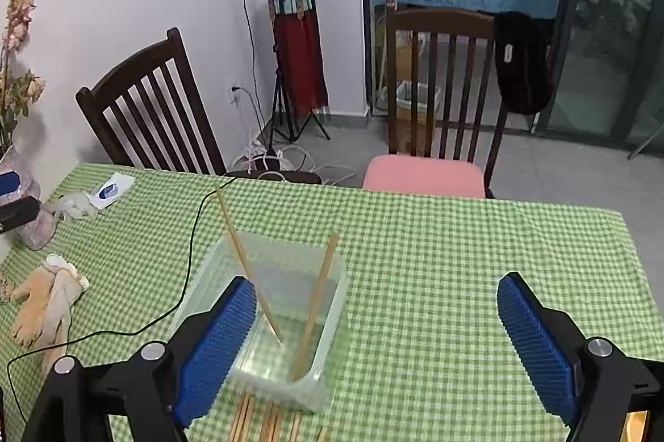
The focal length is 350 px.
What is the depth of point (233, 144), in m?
1.654
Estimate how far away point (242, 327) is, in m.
0.105
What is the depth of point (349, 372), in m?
0.398
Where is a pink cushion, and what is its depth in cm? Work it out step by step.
Position in the image: (403, 174)
Edges: (367, 170), (483, 180)
Size in the image = √((483 - 367)² + (180 - 170)²) = 116 px
True size ≈ 36.2 cm
Depth = focal length · true size / size in the image = 350 · 36.2 / 116 = 109.2 cm
